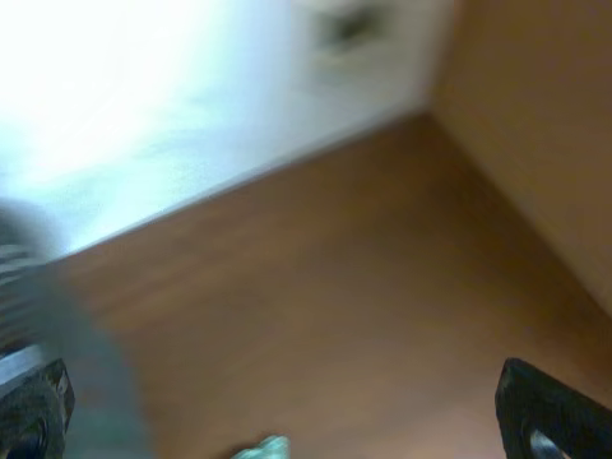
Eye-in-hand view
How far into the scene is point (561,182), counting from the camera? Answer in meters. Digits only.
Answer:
0.55
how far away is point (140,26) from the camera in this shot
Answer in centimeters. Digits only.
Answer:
38
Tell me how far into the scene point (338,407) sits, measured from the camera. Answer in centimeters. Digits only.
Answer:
51
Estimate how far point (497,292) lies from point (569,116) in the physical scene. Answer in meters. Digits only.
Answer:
0.24
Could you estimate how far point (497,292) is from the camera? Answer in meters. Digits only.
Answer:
0.58
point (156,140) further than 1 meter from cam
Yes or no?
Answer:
No.
